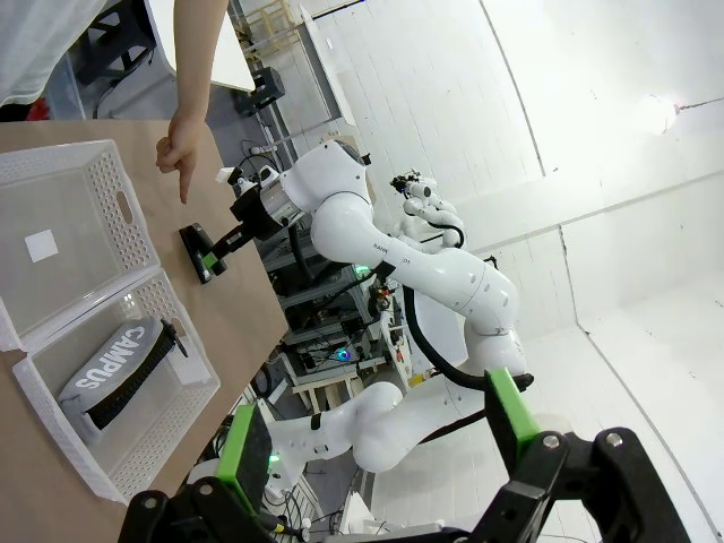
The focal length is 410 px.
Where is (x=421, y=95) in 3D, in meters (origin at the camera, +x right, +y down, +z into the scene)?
(0.631, -1.755, 3.606)

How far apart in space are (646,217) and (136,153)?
15.353ft

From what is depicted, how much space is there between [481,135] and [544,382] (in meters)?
2.46

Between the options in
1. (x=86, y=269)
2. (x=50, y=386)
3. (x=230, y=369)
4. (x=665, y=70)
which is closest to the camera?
(x=50, y=386)

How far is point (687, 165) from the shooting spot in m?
3.33

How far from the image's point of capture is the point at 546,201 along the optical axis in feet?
12.47

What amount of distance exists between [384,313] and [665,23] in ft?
14.07

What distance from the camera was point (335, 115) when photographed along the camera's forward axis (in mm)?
3199

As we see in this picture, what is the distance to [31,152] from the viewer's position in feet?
1.22

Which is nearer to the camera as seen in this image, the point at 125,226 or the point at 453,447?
the point at 125,226

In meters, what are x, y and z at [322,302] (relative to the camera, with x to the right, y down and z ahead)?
(-0.224, 0.157, 2.858)

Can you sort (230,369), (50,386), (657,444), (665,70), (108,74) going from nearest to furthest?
1. (50,386)
2. (230,369)
3. (108,74)
4. (657,444)
5. (665,70)

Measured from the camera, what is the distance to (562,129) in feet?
11.47

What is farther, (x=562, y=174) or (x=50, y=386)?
(x=562, y=174)

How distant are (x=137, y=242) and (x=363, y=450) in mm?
631

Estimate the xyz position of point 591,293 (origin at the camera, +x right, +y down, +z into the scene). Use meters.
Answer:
(2.616, 0.148, 4.040)

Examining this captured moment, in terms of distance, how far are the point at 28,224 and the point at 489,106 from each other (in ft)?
12.80

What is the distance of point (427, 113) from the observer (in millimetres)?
3667

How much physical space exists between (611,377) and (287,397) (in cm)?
280.2

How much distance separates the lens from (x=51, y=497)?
1.071ft

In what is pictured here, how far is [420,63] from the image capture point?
3.49m

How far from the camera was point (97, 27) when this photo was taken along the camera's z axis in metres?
1.47
